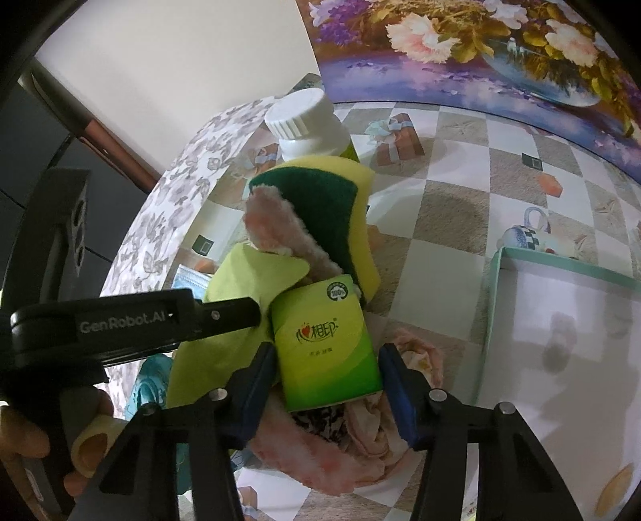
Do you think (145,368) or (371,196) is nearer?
(145,368)

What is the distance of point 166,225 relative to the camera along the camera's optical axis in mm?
341

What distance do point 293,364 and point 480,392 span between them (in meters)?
0.123

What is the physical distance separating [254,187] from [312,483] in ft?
0.520

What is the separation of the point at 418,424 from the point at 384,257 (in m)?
0.144

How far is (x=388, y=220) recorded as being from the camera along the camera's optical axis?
0.200 meters

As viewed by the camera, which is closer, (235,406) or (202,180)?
(235,406)

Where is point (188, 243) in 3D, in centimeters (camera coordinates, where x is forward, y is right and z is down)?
(25.8, -16.1, -4.6)

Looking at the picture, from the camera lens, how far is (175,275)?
0.252 meters

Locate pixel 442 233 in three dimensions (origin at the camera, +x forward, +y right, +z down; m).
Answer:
(0.179, 0.094, -0.039)

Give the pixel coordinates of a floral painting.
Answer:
(481,48)

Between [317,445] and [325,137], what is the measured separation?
198mm

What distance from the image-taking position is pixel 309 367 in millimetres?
107

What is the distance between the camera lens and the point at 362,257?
14.3 cm

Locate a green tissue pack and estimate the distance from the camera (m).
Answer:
(325, 345), 0.111 m

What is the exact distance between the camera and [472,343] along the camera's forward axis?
144 mm

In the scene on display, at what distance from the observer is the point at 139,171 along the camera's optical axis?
3.231ft

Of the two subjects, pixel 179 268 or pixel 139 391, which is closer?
pixel 139 391

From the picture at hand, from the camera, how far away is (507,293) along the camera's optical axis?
14.1 cm
